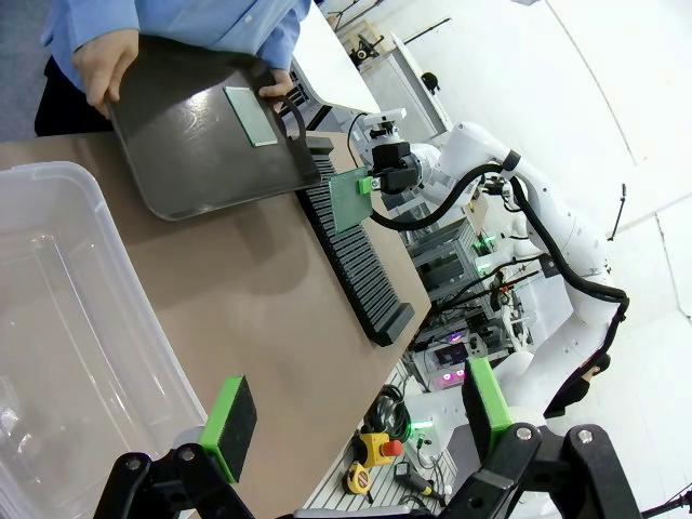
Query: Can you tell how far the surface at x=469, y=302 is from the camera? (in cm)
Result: Approximately 264.7 centimetres.
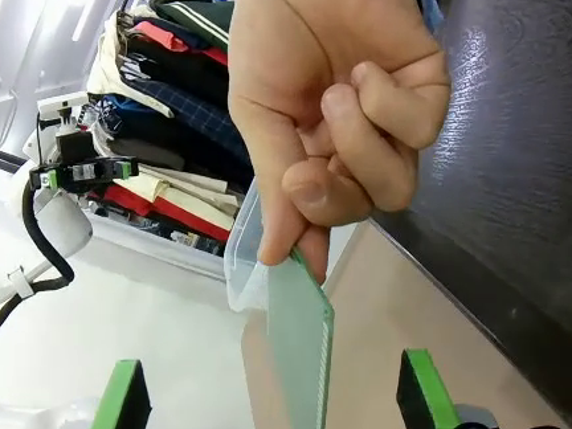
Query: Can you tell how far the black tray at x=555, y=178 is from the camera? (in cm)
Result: Approximately 29.4 centimetres.
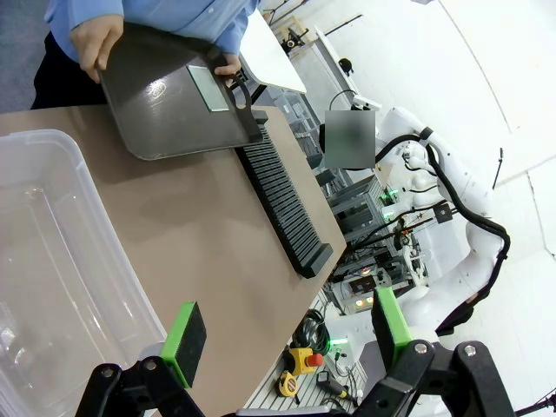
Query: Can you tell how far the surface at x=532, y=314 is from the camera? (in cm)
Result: Approximately 284.3 centimetres.
